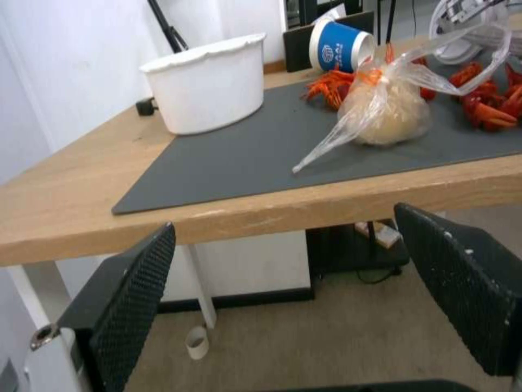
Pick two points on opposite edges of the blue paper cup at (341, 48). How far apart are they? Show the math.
True size ≈ 13.1 cm
Edges: (310, 40), (372, 56)
Size in pixels = √((372 − 310)² + (56 − 40)²) = 64 px
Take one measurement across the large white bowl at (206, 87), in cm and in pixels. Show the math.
True size ≈ 18.4 cm
Edges: (156, 102), (263, 71)
Size in pixels = √((263 − 156)² + (102 − 71)²) = 111 px
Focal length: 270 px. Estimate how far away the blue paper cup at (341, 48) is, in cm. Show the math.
Distance = focal length × true size / size in pixels = 270 × 13.1 / 64 = 55.3 cm
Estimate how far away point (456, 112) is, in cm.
29.5
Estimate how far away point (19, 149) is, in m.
0.867
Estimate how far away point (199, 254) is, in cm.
112.8
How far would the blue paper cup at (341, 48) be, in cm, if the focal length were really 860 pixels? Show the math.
Distance = focal length × true size / size in pixels = 860 × 13.1 / 64 = 176.0 cm
